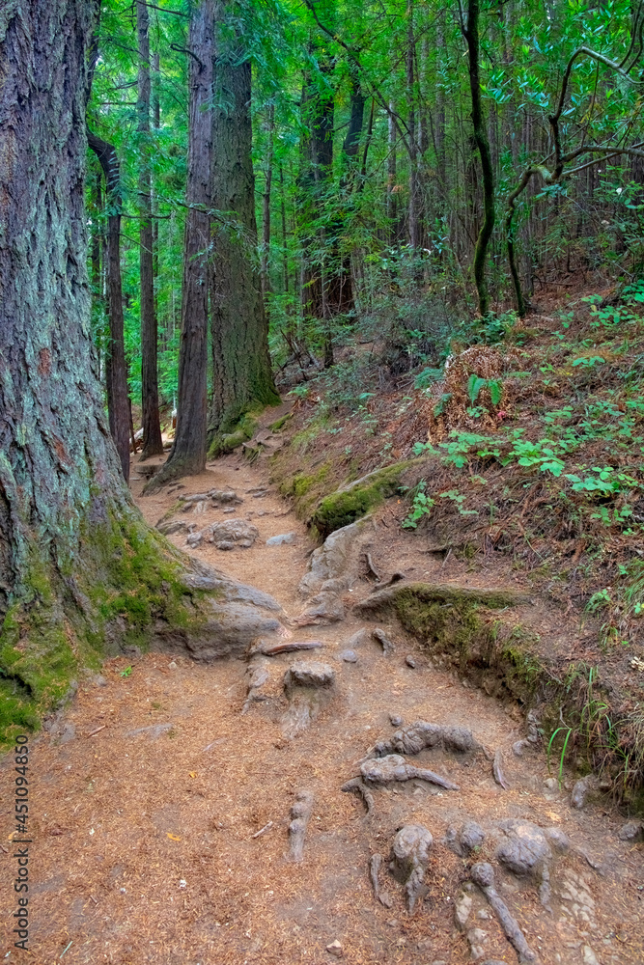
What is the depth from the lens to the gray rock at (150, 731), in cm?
294.7
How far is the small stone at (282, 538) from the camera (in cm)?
590.6
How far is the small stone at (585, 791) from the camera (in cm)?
237.9
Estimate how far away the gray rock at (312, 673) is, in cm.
323.2
